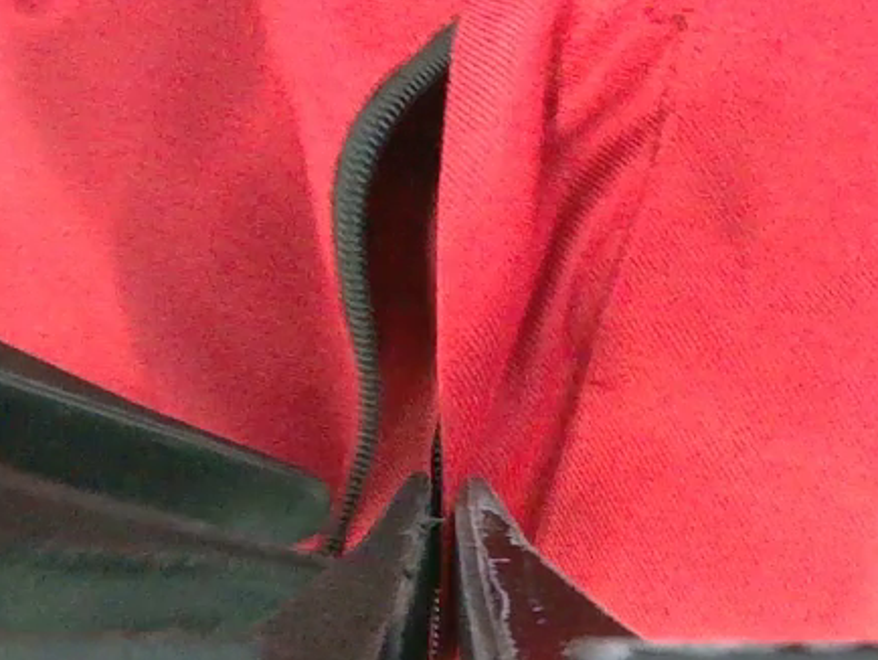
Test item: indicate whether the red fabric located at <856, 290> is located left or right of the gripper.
right
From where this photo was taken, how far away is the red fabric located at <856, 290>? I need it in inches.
6.6 inches
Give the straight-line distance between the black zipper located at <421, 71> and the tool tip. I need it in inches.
2.9 inches
